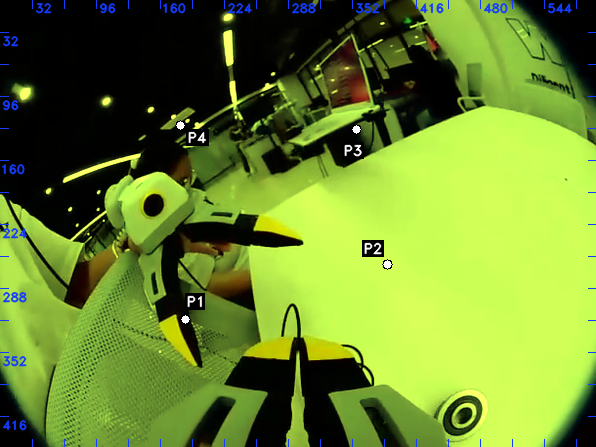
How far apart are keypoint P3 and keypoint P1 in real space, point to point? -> 231.5 cm
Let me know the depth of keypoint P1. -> 14.5 cm
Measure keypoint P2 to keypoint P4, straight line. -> 538.7 cm
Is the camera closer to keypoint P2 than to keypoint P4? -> yes
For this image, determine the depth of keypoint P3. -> 203.6 cm
